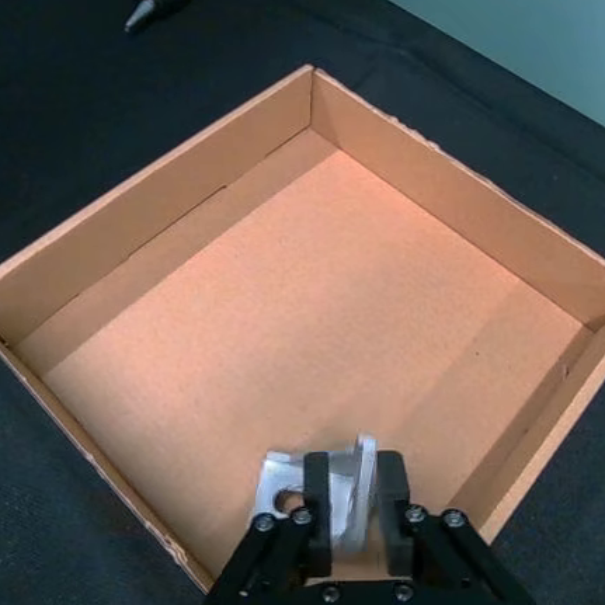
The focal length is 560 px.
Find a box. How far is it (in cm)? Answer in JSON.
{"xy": [306, 281], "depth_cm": 26.7}
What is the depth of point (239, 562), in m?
0.121
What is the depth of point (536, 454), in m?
0.190
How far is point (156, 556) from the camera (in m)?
0.202
